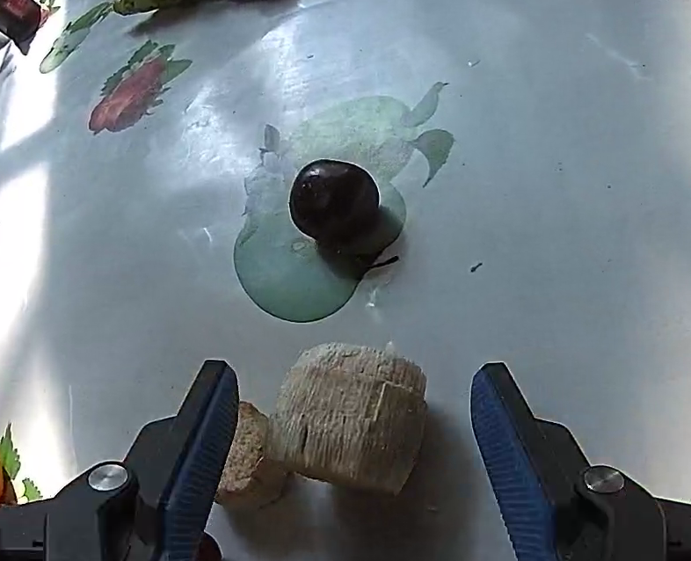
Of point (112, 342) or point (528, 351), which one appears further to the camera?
point (112, 342)

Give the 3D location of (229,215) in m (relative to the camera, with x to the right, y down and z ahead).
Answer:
(-0.043, -0.023, 0.194)

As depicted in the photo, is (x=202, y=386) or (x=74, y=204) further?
(x=74, y=204)

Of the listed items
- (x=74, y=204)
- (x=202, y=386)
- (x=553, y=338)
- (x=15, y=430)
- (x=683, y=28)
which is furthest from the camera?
(x=74, y=204)

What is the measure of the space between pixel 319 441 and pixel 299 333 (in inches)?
2.14

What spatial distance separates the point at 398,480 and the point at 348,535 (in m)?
0.03

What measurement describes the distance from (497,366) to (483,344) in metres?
0.02

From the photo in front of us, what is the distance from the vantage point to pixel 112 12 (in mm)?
381

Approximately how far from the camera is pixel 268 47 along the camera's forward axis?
0.796 feet

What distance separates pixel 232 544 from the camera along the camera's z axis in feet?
0.44

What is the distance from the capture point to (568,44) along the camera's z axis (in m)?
0.17

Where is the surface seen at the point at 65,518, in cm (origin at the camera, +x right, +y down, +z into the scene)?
(-4.1, 3.6, 6.7)

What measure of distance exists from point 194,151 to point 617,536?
211 millimetres

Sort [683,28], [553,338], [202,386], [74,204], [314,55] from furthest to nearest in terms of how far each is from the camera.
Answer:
[74,204], [314,55], [683,28], [553,338], [202,386]

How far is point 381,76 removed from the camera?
0.655 feet

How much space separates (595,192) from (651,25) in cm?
8.2

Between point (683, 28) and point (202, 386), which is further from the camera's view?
point (683, 28)

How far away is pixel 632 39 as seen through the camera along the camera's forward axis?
160mm

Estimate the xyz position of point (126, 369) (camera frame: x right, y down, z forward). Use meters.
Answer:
(-0.078, 0.033, 0.179)

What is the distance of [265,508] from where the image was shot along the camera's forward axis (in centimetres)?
13.6

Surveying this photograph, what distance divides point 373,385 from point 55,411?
14.1 centimetres

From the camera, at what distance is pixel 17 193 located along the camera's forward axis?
0.938 ft

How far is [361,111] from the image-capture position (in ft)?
0.64
